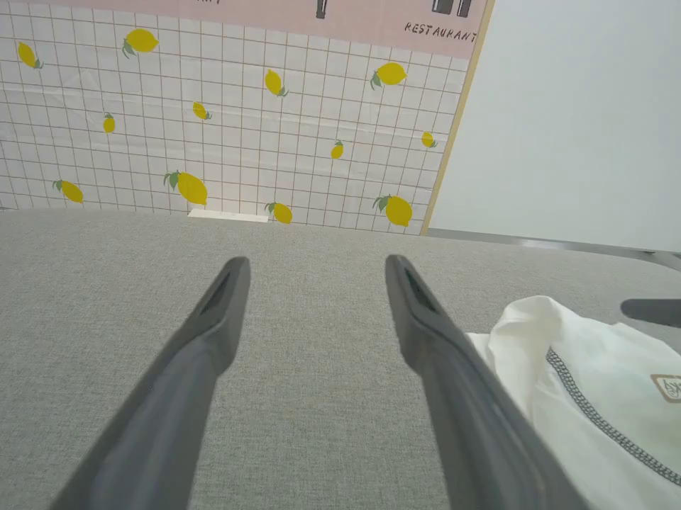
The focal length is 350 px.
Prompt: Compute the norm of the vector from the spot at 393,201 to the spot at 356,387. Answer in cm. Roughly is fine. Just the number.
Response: 83

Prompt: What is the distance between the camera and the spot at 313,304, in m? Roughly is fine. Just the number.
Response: 0.33

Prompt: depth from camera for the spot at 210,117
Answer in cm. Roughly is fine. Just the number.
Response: 86

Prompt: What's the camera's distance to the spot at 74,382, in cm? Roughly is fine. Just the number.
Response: 22

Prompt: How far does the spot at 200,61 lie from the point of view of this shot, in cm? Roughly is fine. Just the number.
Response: 79

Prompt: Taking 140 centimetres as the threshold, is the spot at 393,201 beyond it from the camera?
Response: No.

